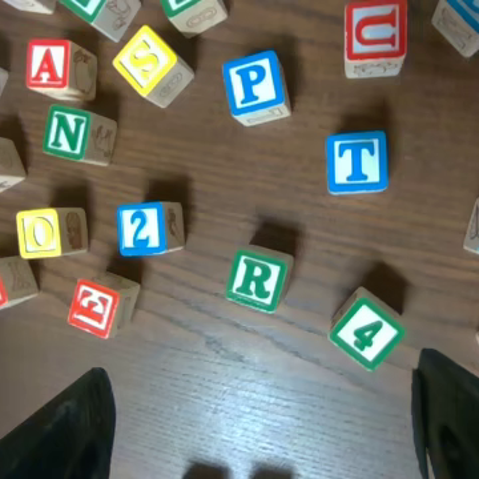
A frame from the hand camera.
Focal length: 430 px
- What is the depth gap between the gripper fingertips and the yellow block @ (147, 59), along the approach direction only? I need it in mm. No need to be exact.
- Approx. 193mm.
- What is the depth gap between the gripper fingertips and the green-edged cube @ (260, 274), along the approach direction only? I need it in mm. No need to be exact.
- Approx. 136mm.
- Should you shift left or right to be lined up with the yellow block @ (147, 59)?
- Left.
- Gripper pointing at the green-edged cube @ (260, 274) with under 20mm of offset from its axis? Return a boolean.
- False
- For pointing straight at the yellow block @ (147, 59), is the needed shift up or down in the camera frame?
- Up.
